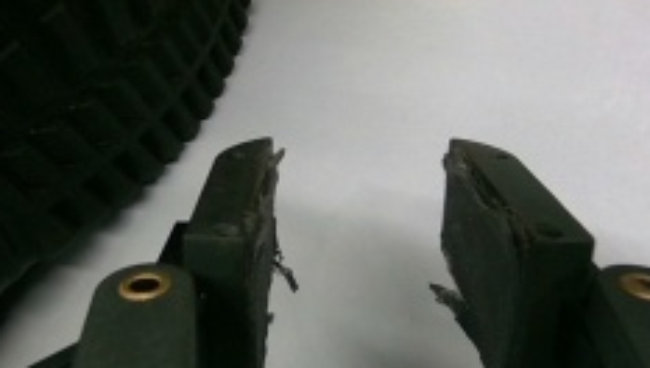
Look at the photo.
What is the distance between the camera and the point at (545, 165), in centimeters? ~15.3 cm.
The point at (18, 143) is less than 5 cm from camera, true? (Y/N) N.
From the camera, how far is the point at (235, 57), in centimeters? ~18.7 cm.
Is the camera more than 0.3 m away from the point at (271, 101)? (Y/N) N.
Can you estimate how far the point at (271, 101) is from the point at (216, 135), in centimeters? ~1.9 cm.
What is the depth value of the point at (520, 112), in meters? ~0.163 m.
